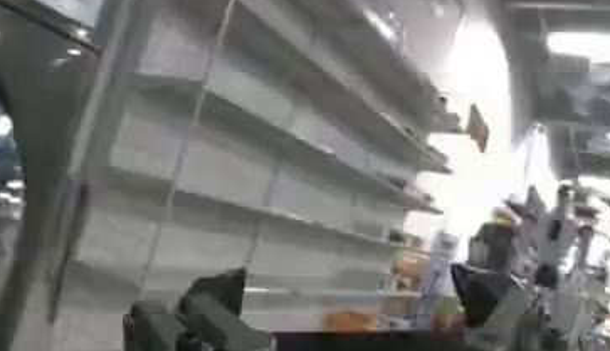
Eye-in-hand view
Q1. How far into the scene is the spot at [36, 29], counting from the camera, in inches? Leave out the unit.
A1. 27.5

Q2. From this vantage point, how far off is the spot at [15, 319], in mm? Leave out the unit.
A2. 761

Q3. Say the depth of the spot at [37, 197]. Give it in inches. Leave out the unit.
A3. 29.6

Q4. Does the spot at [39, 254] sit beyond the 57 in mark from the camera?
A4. no

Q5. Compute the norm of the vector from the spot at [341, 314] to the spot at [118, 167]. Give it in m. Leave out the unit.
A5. 2.178

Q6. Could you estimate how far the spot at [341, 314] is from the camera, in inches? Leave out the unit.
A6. 143.6

